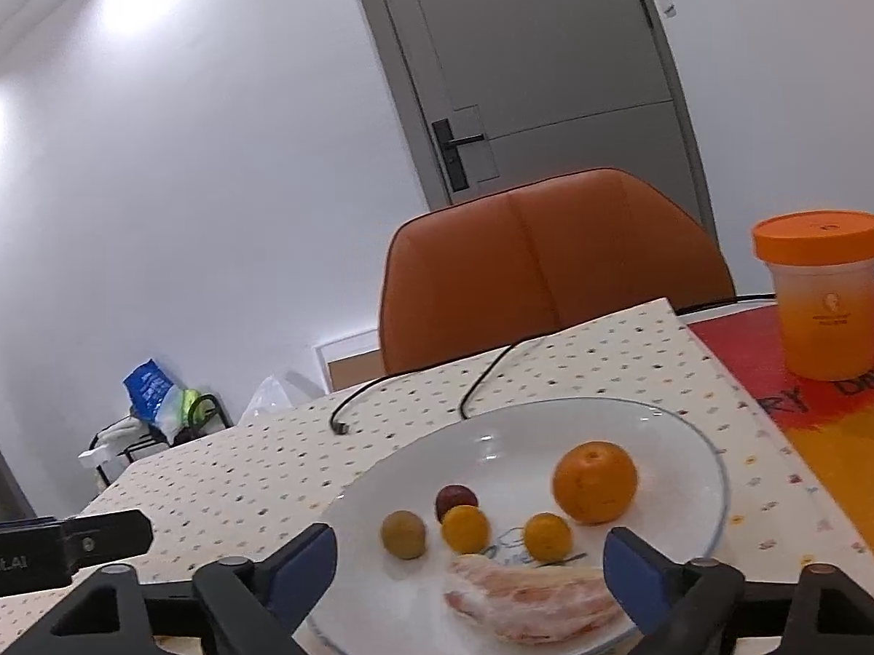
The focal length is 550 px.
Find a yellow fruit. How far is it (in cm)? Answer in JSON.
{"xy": [546, 532], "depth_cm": 24.7}
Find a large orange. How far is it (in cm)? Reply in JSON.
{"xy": [595, 479], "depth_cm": 25.5}
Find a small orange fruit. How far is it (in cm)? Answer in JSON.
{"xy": [465, 528], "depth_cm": 27.3}
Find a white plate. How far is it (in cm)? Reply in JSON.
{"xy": [384, 614], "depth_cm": 24.5}
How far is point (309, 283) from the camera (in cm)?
176.6
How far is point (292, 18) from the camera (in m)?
1.389
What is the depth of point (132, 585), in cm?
7.7
